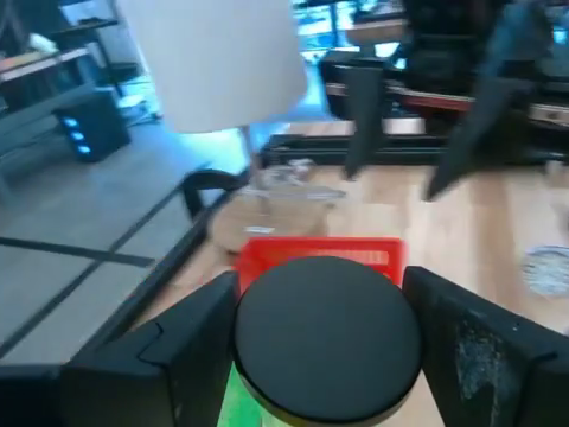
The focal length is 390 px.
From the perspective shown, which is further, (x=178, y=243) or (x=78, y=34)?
(x=78, y=34)

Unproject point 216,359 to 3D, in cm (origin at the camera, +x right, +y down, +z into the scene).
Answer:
(-1.4, 3.1, 8.1)

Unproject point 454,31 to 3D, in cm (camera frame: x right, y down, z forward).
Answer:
(10.8, -11.5, 24.0)

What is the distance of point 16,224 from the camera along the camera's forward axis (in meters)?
2.61

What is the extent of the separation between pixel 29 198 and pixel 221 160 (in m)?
1.51

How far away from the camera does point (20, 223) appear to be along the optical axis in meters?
2.61

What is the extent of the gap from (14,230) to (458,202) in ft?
9.46

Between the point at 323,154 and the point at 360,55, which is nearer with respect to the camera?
the point at 360,55

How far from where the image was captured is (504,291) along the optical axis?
34.3 centimetres

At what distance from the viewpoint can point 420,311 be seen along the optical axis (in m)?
0.09

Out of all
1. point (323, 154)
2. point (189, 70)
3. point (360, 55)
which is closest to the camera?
point (360, 55)

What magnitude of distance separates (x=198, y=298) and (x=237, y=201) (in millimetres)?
424

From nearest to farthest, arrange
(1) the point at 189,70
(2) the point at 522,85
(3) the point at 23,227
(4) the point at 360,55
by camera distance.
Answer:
1. (2) the point at 522,85
2. (4) the point at 360,55
3. (1) the point at 189,70
4. (3) the point at 23,227

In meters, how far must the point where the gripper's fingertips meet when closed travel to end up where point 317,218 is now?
0.33

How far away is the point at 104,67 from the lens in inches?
149.48

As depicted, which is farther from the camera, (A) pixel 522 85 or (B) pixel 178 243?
(B) pixel 178 243

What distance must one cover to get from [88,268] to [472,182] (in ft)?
6.54

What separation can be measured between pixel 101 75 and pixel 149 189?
72.28 inches

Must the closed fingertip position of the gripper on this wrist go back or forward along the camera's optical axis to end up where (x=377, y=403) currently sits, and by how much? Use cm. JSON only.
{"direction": "back", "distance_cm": 3.0}

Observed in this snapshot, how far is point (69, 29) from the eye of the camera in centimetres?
353.4

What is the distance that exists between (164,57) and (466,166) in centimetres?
24.1

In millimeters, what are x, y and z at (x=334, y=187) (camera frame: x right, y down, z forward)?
(73, -37, 557)

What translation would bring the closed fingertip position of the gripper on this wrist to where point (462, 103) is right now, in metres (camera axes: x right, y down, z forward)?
(0.105, -0.092, 0.140)

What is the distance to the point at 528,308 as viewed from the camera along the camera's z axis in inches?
12.70

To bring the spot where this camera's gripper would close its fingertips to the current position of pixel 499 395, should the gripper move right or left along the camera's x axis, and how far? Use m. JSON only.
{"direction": "right", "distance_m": 0.025}

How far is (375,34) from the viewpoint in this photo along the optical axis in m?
1.71

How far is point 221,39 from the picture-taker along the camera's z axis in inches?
12.00
